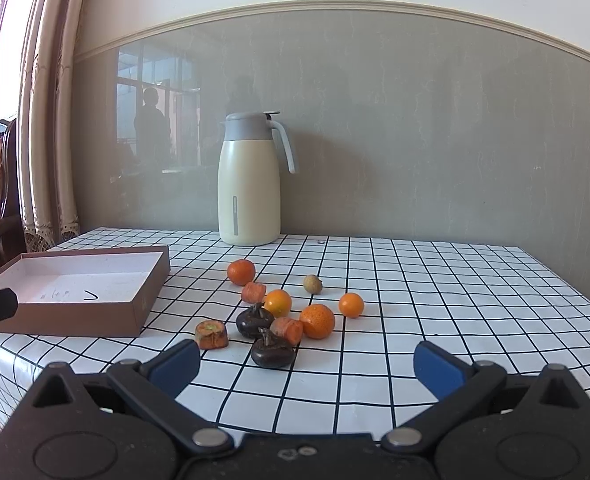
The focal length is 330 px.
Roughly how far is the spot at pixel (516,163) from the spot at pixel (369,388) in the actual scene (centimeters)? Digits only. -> 68.7
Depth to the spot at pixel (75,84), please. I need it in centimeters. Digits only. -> 80.3
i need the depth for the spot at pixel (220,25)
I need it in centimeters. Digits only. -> 69.9
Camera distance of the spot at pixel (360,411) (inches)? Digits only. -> 9.7
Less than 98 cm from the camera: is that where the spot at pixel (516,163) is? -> yes
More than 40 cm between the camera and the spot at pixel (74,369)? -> no
